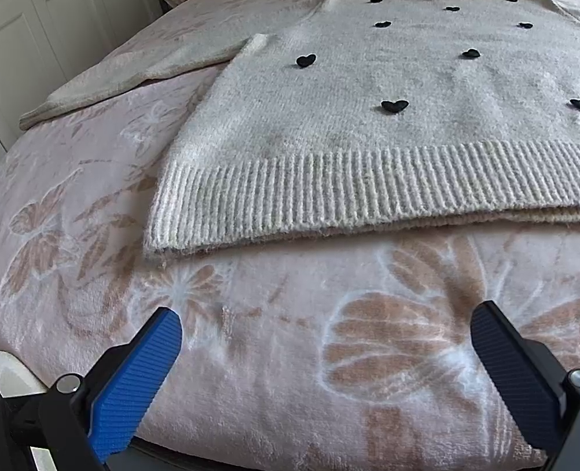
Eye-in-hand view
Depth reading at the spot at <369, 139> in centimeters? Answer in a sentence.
The spot at <369, 139> lies at roughly 23.0 cm from the camera.
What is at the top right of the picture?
It is a cream knit sweater with small black hearts on it.
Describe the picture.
A cream sweater with black hearts lies flat on a pink and brown floral blanket, with two blue-padded gripper fingers in front.
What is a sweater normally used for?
It is worn on the upper body to keep warm.
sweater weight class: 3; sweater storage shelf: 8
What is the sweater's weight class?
The sweater's weight class is 3.
